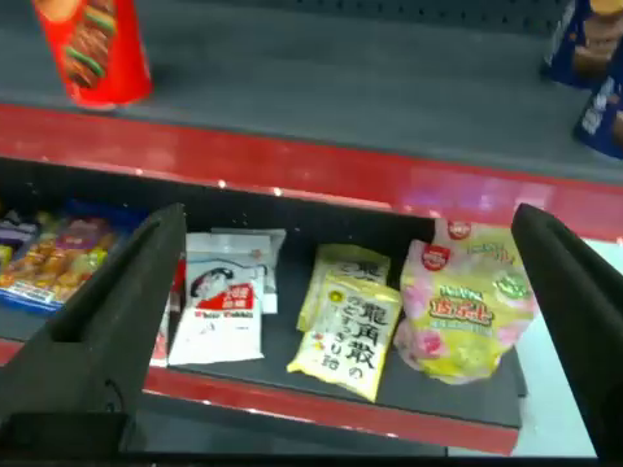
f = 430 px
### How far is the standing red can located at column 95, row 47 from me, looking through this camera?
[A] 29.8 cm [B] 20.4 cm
A

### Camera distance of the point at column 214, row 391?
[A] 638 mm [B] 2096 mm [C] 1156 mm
A

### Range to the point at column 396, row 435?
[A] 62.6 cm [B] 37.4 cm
A

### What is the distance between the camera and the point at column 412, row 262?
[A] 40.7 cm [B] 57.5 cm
B

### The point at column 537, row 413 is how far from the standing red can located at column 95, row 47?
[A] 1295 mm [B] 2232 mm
A

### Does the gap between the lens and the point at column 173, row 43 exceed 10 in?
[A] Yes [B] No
A

